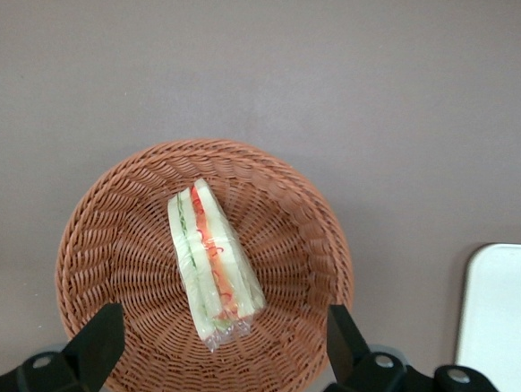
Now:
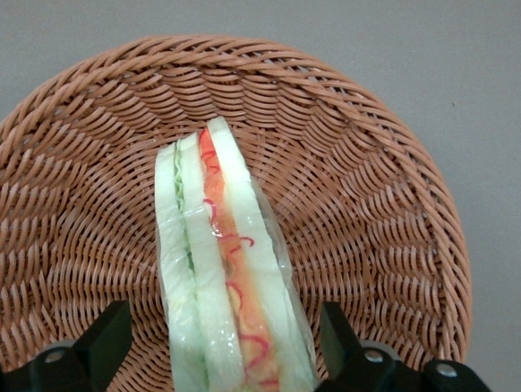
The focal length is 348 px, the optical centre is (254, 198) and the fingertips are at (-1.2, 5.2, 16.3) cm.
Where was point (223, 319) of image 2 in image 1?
[210, 287]
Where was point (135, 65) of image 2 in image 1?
[151, 161]
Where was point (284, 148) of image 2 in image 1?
[241, 188]
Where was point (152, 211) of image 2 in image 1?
[169, 235]
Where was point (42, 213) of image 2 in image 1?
[104, 243]
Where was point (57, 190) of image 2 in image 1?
[111, 229]
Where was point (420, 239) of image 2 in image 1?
[321, 235]
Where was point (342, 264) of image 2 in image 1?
[286, 252]
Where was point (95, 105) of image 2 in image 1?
[130, 181]
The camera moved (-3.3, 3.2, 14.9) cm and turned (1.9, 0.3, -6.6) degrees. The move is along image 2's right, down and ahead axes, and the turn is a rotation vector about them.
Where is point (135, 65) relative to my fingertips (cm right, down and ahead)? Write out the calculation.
In image 1: (151, 161)
Lens distortion: small
Corrected for the turn = (151, 161) rotated by (-1.9, -0.3, 6.6) degrees = (154, 161)
Shift in y = 161 − 65 = 96 px
Pixels from centre = 161 − 198 = -37 px
Depth = (focal length × move down − pixels from centre × move ahead) ÷ shift = (348 × 3.2 − (-37) × 14.9) ÷ 96 = (1113.6 − (-551.3)) ÷ 96 = 1664.9 ÷ 96 = 17.3 cm
Right of the camera = (x − centre x) × depth ÷ focal length = (135 − 254) × 17.3 ÷ 348 = -5.9 cm
Down from the camera = (y − centre y) × depth ÷ focal length = (65 − 198) × 17.3 ÷ 348 = -6.6 cm
From the fingertips = (right, down, depth) − fingertips = (-5.9, -6.6, 17.3) − (-1.2, 5.2, 16.3) = (-4.7, -11.8, 1.0) cm
Between the fingers? no
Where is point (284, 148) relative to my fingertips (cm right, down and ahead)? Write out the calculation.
In image 1: (241, 188)
Lens distortion: small
Corrected for the turn = (241, 188) rotated by (-1.9, -0.3, 6.6) degrees = (240, 198)
Shift in y = 198 − 148 = 50 px
Pixels from centre = 198 − 198 = 0 px
Depth = (focal length × move down − pixels from centre × move ahead) ÷ shift = (348 × 3.2 − 0 × 14.9) ÷ 50 = (1113.6 − 0) ÷ 50 = 1113.6 ÷ 50 = 22.3 cm
Right of the camera = (x − centre x) × depth ÷ focal length = (284 − 254) × 22.3 ÷ 348 = 1.9 cm
Down from the camera = (y − centre y) × depth ÷ focal length = (148 − 198) × 22.3 ÷ 348 = -3.2 cm
From the fingertips = (right, down, depth) − fingertips = (1.9, -3.2, 22.3) − (-1.2, 5.2, 16.3) = (3.1, -8.4, 6.0) cm
Between the fingers? no
